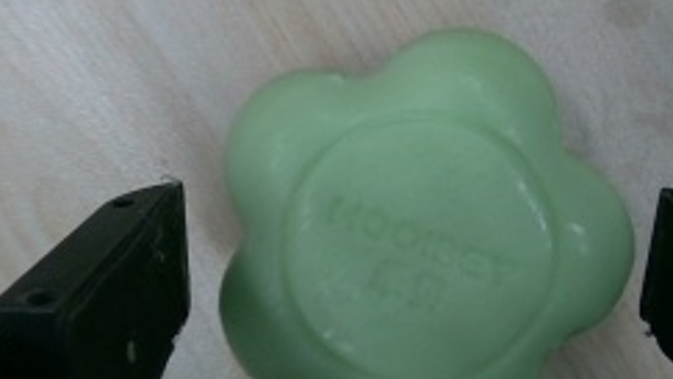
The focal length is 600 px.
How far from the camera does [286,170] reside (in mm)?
86

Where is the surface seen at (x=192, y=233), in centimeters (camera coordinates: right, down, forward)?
(-2.8, 0.9, 12.0)

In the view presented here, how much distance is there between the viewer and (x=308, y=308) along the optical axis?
0.278ft

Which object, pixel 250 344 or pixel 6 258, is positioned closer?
pixel 250 344

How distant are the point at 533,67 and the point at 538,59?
31 mm

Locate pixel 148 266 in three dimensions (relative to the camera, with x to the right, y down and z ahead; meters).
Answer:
(-0.025, 0.010, 0.081)

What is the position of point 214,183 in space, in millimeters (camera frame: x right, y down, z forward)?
(-24, -1, 119)

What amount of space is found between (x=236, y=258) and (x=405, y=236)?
0.03m

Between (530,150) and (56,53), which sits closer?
(530,150)

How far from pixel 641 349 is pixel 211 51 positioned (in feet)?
0.34

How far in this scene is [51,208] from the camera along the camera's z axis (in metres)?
0.12

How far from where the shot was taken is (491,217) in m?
0.08

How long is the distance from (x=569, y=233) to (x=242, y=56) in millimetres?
68

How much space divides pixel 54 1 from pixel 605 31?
0.11m

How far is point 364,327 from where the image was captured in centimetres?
8.5

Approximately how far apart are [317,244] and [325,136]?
15 millimetres

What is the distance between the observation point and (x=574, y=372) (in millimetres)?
120

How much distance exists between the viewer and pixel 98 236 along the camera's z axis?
0.252 ft

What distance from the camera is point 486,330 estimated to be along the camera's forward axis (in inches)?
3.33

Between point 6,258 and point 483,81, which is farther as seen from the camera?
point 6,258

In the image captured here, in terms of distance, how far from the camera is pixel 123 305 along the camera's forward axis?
2.92 inches
